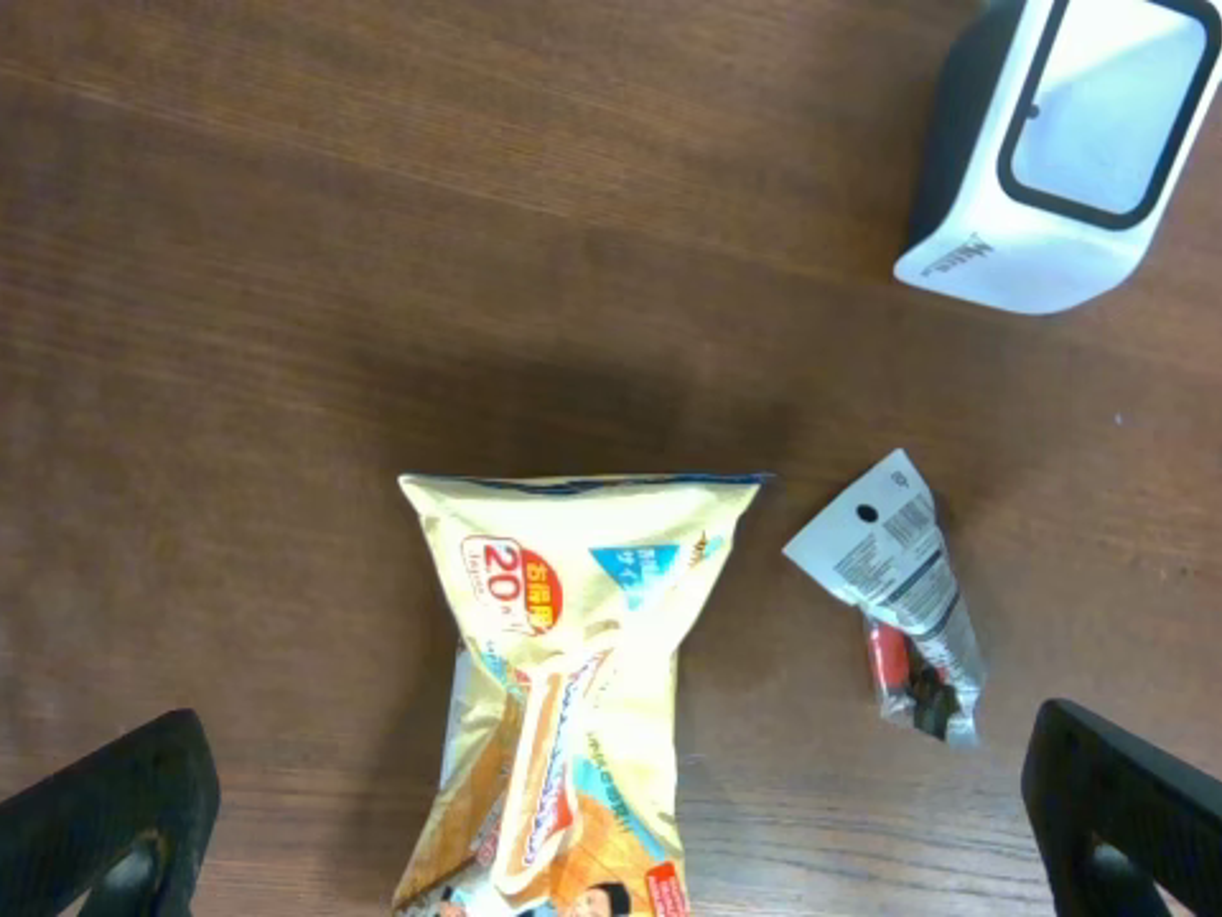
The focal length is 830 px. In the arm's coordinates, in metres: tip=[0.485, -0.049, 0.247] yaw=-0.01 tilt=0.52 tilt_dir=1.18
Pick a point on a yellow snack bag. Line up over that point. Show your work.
Yellow snack bag: pixel (581, 559)
Spot straight below the gripper: (508, 574)
Error right in the picture ≈ 0.025 m
Error up in the picture ≈ 0.004 m
Picture right, in the arm's axes = (cos(yaw), sin(yaw)) = (cos(-0.01), sin(-0.01)) = (1.000, -0.010)
Picture up, in the arm's axes = (-sin(yaw), cos(yaw)) = (0.010, 1.000)
Move = error right × picture right + error up × picture up = 0.025 × (1.000, -0.010) + 0.004 × (0.010, 1.000) = (0.025, 0.004) m
New position = tip + move = (0.485, -0.049) + (0.025, 0.004) = (0.510, -0.045) m
Length of the move = √(0.025² + 0.004²) = 0.025 m
Lined up already (within 0.02 m)? 0.025 ≥ 0.02, so no
